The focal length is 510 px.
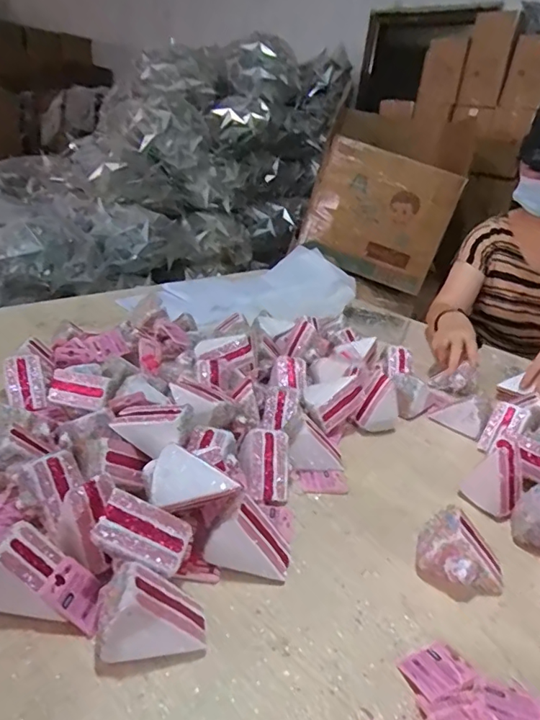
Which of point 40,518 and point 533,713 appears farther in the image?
point 40,518

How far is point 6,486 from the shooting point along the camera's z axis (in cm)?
59.0

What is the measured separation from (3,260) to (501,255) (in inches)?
84.98

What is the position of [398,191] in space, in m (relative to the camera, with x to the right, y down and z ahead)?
(0.648, -0.851, 2.573)

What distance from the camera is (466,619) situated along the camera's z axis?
50.5 cm

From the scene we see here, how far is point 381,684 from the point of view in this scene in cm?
43.3

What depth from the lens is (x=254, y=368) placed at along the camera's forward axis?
2.866ft

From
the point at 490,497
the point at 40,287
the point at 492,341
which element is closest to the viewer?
the point at 490,497

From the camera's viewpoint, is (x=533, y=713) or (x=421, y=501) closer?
(x=533, y=713)

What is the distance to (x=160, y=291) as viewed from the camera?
1206mm

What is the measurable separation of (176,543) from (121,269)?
246.0 centimetres

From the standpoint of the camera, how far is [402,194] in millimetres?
2580

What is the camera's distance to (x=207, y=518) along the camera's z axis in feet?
1.827

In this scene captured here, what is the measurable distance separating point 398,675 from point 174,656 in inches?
7.66

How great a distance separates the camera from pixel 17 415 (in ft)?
2.114

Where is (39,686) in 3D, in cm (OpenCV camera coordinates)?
(-18.4, 26.1, 40.8)

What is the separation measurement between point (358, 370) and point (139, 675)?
0.524 m

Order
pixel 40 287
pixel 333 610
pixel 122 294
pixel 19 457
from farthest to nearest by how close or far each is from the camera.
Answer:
1. pixel 40 287
2. pixel 122 294
3. pixel 19 457
4. pixel 333 610

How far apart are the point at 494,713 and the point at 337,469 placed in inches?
13.25

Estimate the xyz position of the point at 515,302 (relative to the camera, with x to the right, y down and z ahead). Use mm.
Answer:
(637, -148, 1324)

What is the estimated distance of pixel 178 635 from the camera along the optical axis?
0.438 m

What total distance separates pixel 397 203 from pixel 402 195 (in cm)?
4.5

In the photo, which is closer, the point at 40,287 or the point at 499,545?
the point at 499,545
